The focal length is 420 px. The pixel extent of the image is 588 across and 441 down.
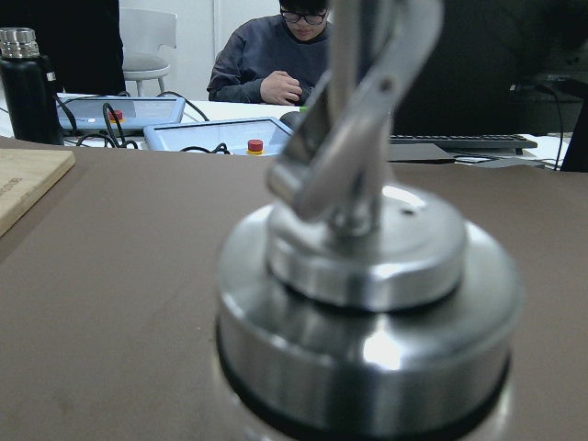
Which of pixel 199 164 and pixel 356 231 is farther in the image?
pixel 199 164

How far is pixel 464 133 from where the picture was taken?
62.9cm

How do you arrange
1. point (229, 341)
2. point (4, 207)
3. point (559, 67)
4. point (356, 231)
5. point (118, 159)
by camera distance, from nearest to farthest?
point (356, 231) < point (229, 341) < point (4, 207) < point (118, 159) < point (559, 67)

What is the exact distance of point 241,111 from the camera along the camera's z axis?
1.132 m

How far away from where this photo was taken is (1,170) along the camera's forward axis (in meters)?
0.446

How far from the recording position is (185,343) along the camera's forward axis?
0.275 metres

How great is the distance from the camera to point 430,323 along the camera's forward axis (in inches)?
7.38

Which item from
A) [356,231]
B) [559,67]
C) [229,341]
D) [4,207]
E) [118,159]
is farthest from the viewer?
[559,67]

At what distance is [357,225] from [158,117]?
880 millimetres

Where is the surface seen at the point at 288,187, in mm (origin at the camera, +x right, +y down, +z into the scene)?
(-3, -11, 152)

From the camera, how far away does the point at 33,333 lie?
0.899 ft

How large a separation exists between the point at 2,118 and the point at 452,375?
3.722 ft

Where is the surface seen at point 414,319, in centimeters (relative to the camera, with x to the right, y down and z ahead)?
(5.2, 4.4, 18.6)

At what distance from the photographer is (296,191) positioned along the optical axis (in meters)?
0.150

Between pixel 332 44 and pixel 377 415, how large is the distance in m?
0.148

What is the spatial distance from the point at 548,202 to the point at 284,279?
0.441 meters

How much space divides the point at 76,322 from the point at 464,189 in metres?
0.439

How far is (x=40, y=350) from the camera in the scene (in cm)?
26.2

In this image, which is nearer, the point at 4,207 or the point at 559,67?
the point at 4,207

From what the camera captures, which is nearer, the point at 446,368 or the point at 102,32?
the point at 446,368

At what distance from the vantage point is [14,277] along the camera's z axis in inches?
12.66

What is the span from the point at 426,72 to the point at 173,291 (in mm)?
440

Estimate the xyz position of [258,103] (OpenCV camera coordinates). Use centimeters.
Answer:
(-11.3, -36.0, 131.9)
